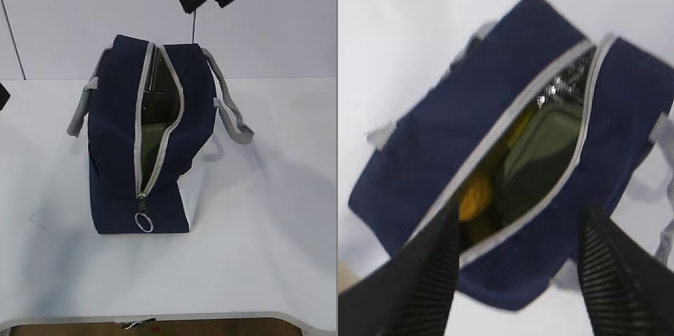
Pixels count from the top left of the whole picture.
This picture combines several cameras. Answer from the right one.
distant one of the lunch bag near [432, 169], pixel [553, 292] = pixel [553, 292]
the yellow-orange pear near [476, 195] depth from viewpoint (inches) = 13.5
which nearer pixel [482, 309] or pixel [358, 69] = pixel [482, 309]
